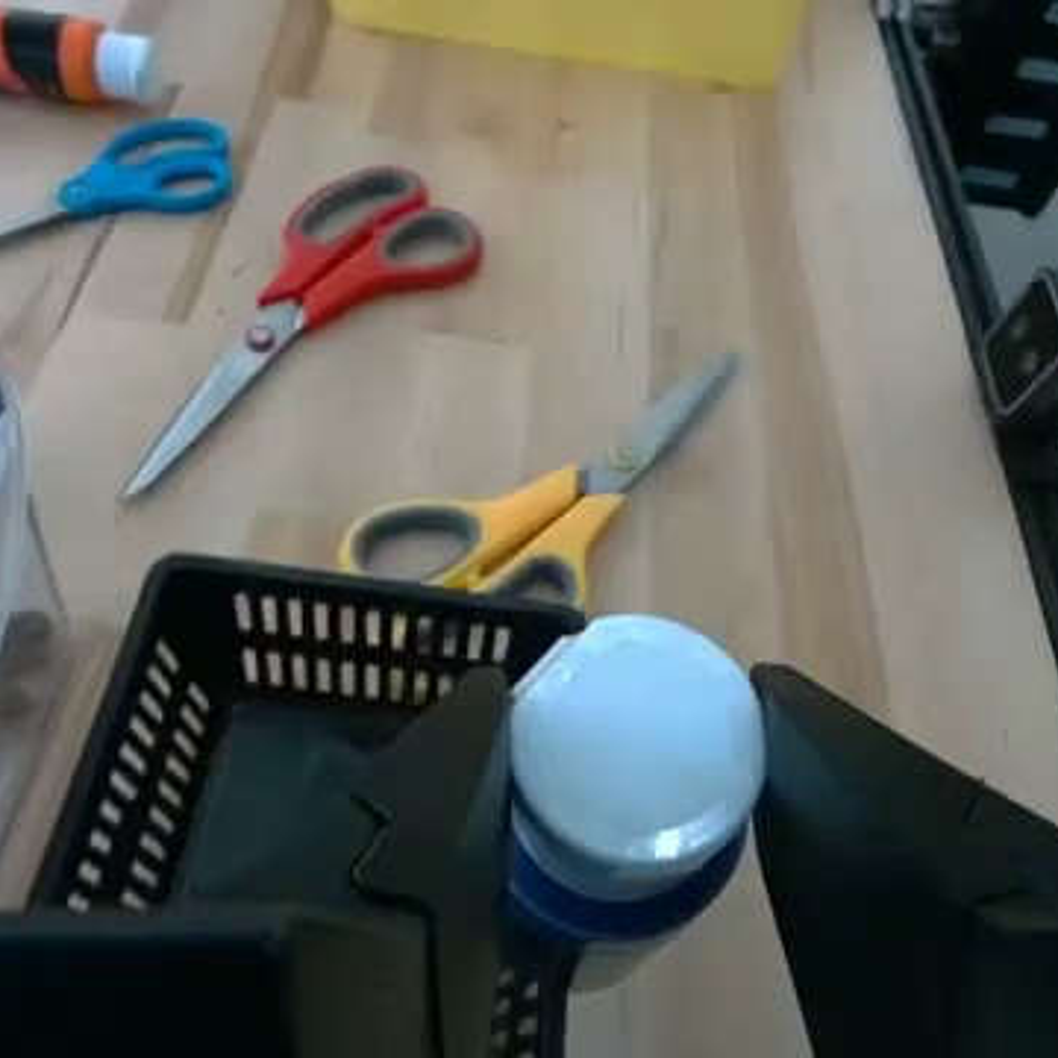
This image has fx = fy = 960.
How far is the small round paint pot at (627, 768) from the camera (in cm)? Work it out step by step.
Physical span ≈ 3.4 cm
Opposite edges: (631, 945), (639, 616)
Span in the image = √((639 − 631)² + (945 − 616)²) = 329 px
Distance = focal length × physical span / span in the image = 960 × 3.4 / 329 = 9.9 cm
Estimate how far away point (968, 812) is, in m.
0.070
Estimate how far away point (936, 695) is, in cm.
30.9
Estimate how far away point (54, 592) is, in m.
0.284
